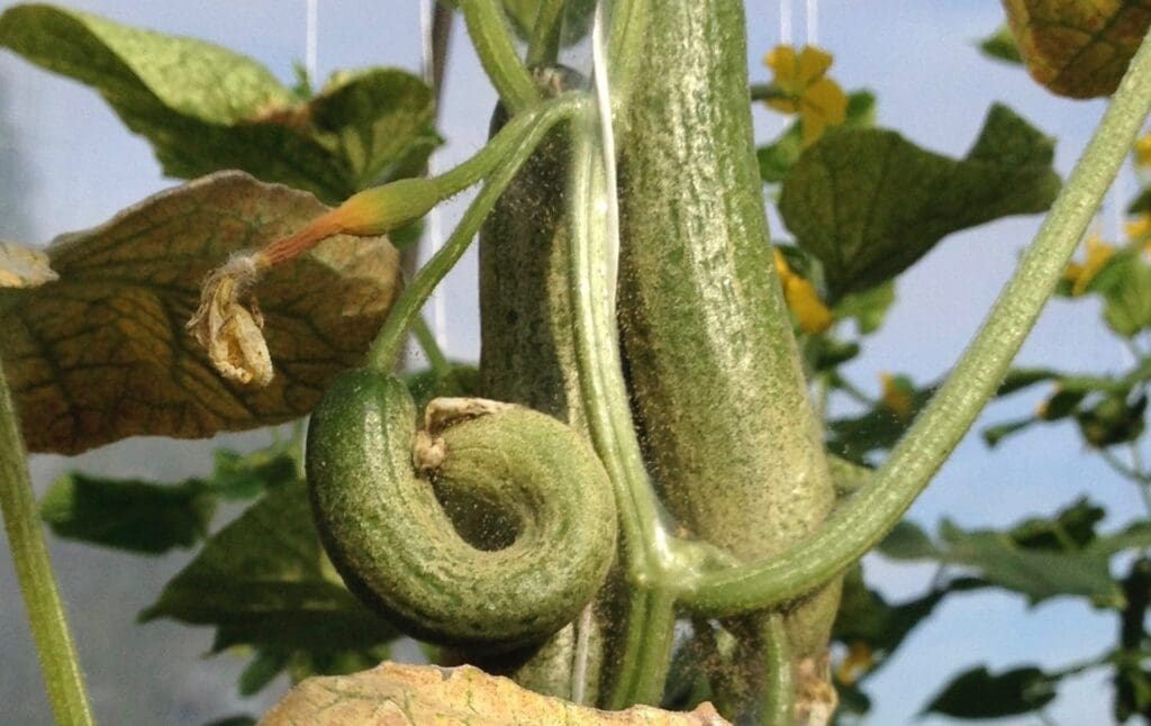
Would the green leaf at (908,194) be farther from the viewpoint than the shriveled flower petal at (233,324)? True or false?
True.
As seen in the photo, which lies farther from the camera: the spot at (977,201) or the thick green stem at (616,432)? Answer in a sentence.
From the camera's viewpoint, the farther of the spot at (977,201) and the thick green stem at (616,432) is the spot at (977,201).
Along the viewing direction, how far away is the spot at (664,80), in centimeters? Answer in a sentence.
From the lens, the spot at (664,80) is about 62.7 cm away.
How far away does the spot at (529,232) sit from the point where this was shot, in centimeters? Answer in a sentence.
The range from the camera to the spot at (529,232) is 63.4 cm.
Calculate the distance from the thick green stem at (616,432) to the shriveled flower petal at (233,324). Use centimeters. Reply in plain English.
Straight-line distance, the thick green stem at (616,432) to the shriveled flower petal at (233,324): 11.2 cm.
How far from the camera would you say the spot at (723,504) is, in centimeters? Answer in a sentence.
The distance between the lens and the spot at (723,504) is 62.1 cm.
